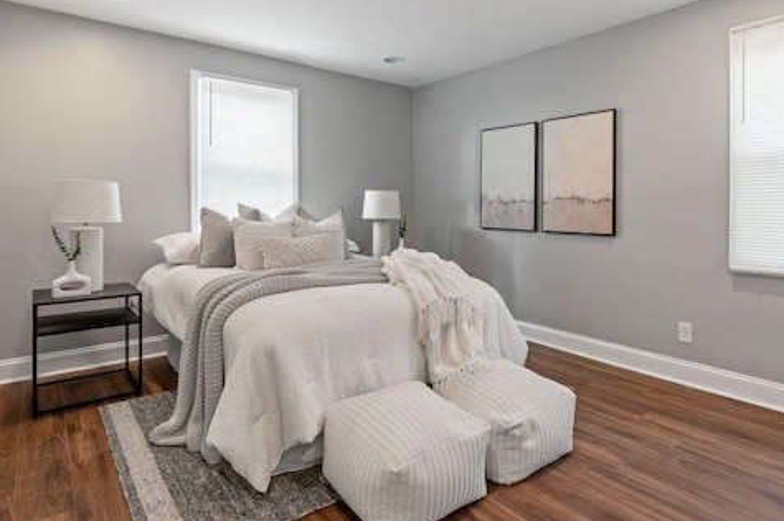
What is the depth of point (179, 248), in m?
3.549
